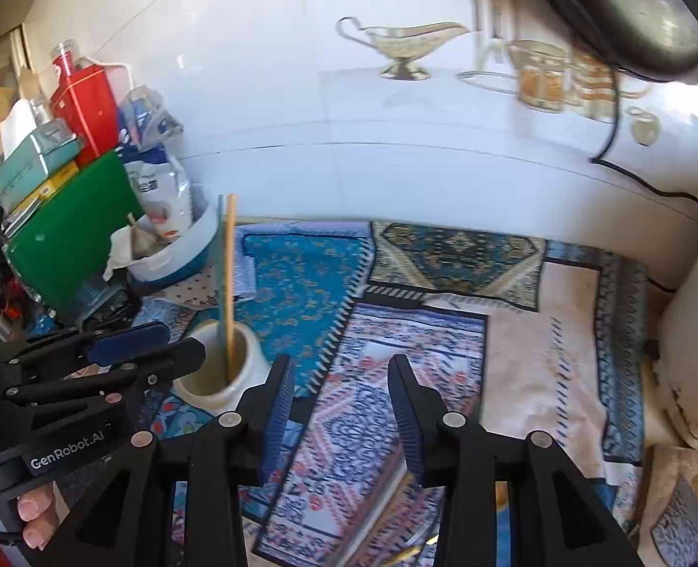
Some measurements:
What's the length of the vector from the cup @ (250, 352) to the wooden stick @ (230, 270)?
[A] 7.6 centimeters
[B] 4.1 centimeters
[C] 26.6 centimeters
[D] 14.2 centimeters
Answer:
[A]
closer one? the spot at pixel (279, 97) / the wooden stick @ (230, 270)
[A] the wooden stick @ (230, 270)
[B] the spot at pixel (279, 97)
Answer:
[A]
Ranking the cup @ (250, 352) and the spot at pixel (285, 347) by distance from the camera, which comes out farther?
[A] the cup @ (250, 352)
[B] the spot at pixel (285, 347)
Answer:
[B]
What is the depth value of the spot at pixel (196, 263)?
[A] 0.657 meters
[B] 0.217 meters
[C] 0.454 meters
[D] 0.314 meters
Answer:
[C]
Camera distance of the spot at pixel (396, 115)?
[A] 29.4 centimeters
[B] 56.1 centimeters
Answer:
[A]
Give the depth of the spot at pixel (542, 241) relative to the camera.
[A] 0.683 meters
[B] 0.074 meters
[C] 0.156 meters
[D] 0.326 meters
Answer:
[D]
